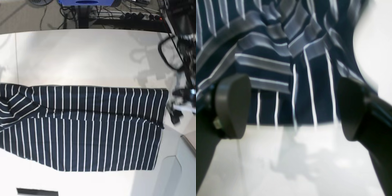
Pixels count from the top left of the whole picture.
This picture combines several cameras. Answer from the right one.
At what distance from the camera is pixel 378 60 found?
0.195m

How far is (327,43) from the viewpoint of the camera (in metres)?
0.202

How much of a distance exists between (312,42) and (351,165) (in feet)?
0.579

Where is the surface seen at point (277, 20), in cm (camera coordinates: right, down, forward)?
(-2.3, -10.8, 20.8)

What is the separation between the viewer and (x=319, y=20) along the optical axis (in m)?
0.203

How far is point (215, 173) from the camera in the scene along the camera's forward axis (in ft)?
0.817

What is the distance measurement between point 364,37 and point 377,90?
0.073 meters

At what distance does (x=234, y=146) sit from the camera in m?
0.243

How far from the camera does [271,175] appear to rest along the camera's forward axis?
0.742ft

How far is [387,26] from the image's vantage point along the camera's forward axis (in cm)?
19.3

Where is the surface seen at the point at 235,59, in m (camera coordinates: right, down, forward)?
(-0.086, -0.056, 0.217)

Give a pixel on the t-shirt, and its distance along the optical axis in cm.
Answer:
[280, 54], 21.2 cm

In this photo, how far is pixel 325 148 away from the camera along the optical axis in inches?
8.24

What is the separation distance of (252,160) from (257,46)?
0.174 m

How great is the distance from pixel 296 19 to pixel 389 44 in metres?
0.126
